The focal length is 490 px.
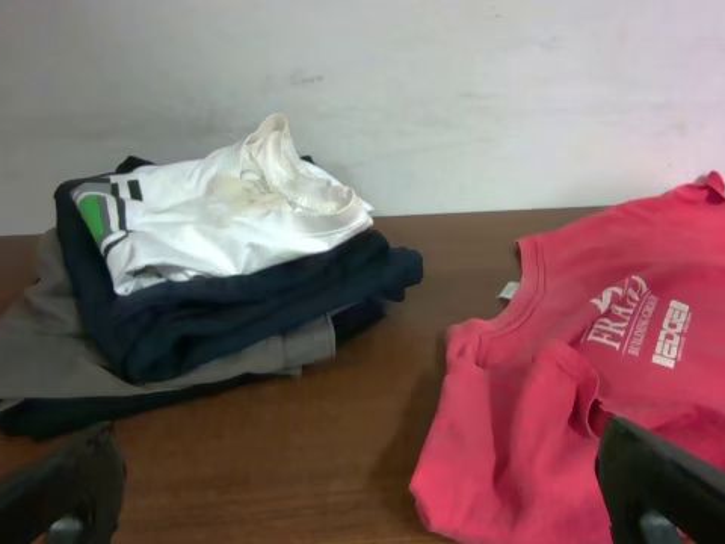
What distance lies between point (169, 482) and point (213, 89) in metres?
0.432

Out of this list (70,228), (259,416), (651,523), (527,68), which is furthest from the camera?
(527,68)

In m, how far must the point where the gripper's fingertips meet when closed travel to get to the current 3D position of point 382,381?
0.275

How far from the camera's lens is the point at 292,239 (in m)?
0.413

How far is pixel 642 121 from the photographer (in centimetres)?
59.2

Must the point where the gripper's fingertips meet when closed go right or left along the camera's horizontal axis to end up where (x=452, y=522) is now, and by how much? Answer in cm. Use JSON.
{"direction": "right", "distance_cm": 4.6}

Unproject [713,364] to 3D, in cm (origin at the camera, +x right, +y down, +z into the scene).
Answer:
(26.4, 7.0, 36.4)

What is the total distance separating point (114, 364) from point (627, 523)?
1.135ft

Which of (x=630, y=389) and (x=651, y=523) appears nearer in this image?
(x=651, y=523)

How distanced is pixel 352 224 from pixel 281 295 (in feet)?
0.293

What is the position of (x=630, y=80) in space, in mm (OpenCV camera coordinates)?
(314, -224, 570)

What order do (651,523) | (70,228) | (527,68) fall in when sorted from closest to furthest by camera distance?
(651,523) → (70,228) → (527,68)

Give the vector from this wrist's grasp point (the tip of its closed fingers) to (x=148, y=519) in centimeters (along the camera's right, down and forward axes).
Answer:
(-11.9, 10.4, 17.7)

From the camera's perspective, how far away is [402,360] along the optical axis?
1.266 feet

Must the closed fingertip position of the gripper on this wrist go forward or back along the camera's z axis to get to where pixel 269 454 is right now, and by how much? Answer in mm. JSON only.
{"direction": "forward", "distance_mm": 214}

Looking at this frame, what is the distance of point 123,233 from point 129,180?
0.077m

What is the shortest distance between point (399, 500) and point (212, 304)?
0.642 ft

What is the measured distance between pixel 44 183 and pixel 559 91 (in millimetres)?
634

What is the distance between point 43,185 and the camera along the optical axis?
605mm

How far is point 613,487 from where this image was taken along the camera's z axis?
0.089 meters

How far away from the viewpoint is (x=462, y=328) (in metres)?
0.400

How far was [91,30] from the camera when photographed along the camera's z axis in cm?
52.9

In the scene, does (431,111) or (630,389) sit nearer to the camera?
(630,389)

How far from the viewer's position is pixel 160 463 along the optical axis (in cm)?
30.5

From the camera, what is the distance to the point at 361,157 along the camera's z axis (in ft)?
1.973

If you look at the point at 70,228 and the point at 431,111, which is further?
the point at 431,111

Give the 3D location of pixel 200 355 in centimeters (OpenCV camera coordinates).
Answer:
(-11.6, 6.0, 35.0)
